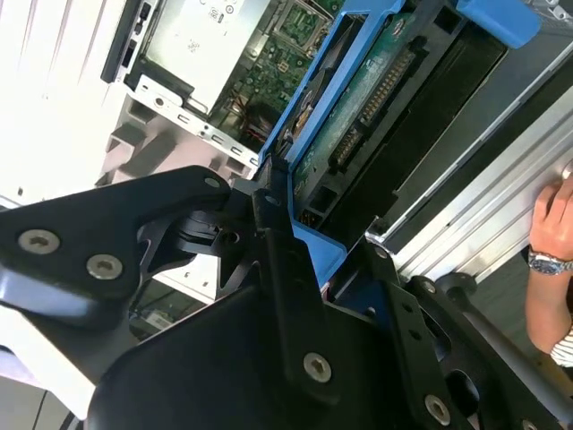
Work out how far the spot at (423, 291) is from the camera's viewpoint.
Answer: approximately 12.1 centimeters
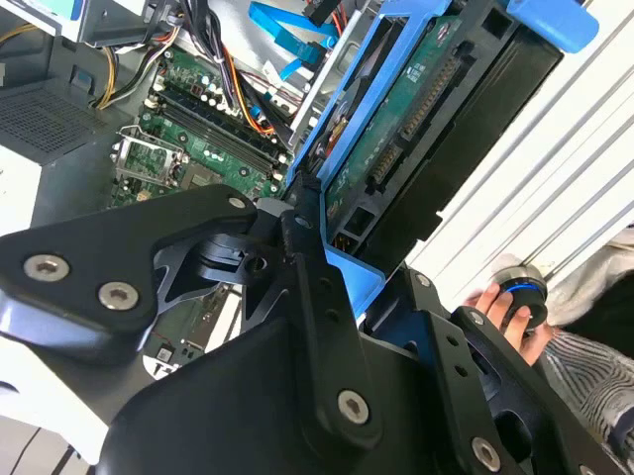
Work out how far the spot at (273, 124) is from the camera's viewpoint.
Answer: approximately 34.7 centimeters
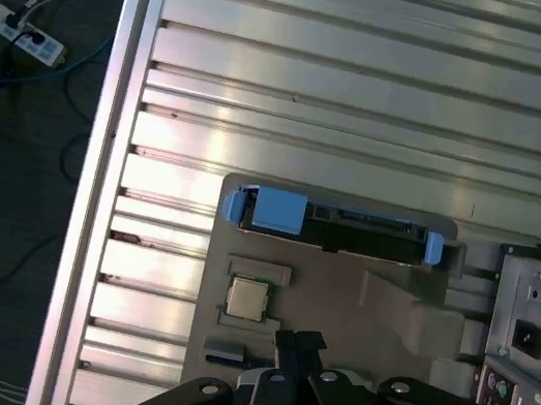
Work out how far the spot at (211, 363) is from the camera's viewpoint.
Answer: approximately 34.1 centimeters
